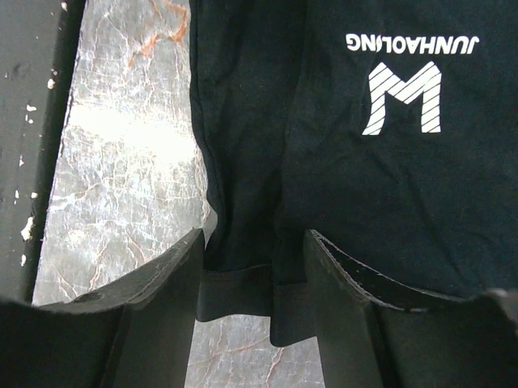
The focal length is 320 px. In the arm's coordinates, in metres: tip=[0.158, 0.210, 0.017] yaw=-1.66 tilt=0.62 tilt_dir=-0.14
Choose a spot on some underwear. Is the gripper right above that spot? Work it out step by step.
Underwear: at (380, 162)
Spot straight below the gripper: (253, 238)
Error right in the picture ≈ 0.055 m
Error up in the picture ≈ 0.036 m
Picture right, in the arm's axes = (cos(yaw), sin(yaw)) = (cos(-1.66), sin(-1.66)) = (-0.089, -0.996)
Picture up, in the arm's axes = (-sin(yaw), cos(yaw)) = (0.996, -0.089)
Move = error right · picture right + error up · picture up = 0.055 · (-0.089, -0.996) + 0.036 · (0.996, -0.089) = (0.031, -0.058) m
Goal = tip + move = (0.158, 0.210) + (0.031, -0.058) = (0.189, 0.152) m
Distance to move = √(0.031² + (-0.058)²) = 0.066 m
Lined up (within 0.02 m)? 0.066 ≥ 0.02, so no
